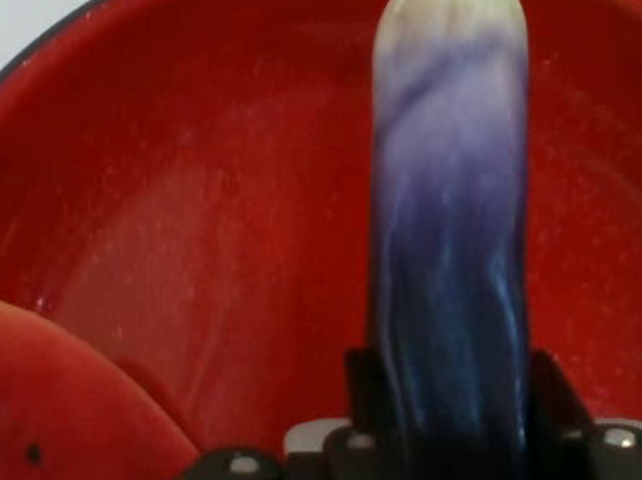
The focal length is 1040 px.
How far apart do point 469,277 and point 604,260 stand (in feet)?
0.364

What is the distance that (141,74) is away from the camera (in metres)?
0.269

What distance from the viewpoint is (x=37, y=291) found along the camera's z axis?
27.2 cm

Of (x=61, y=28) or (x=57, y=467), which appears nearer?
(x=57, y=467)

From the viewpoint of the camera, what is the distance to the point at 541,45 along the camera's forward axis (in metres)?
0.261

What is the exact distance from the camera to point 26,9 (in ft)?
0.958

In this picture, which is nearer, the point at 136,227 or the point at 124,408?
the point at 124,408

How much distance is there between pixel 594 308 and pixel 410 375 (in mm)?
110

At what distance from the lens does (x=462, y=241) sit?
165mm

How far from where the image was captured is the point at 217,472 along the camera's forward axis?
0.439ft

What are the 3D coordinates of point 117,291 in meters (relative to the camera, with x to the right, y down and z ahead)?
(-0.054, 0.014, 0.273)

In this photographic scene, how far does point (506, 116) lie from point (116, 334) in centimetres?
14.1

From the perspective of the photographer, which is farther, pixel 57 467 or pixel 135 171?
pixel 135 171

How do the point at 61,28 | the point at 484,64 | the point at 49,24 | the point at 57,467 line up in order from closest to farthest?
the point at 484,64 → the point at 57,467 → the point at 61,28 → the point at 49,24

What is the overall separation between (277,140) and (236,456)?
5.90 inches

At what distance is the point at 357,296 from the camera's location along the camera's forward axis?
26.8cm

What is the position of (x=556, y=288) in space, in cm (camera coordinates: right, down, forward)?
(5.9, 1.2, 26.5)

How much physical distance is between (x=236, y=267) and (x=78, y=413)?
8.1 cm

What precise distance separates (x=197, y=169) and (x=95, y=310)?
4.6 cm

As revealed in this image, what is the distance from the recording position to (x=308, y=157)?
0.907 feet

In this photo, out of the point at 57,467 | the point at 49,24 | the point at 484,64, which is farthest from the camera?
the point at 49,24

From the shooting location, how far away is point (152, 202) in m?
0.276

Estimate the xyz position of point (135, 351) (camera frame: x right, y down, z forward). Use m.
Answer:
(-0.049, 0.029, 0.270)
